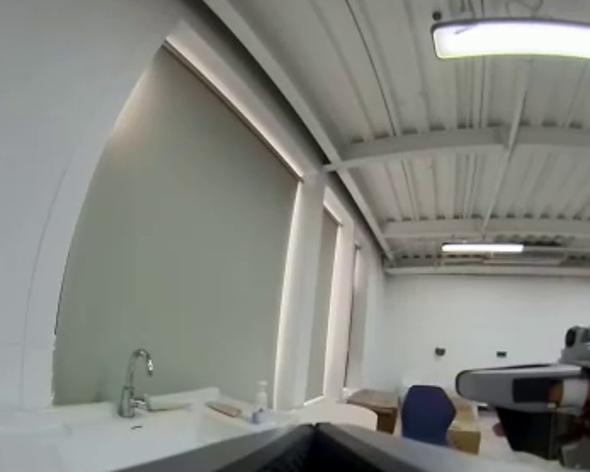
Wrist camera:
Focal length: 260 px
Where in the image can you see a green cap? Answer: green cap not visible
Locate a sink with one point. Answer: (126, 423)
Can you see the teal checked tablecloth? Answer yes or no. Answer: no
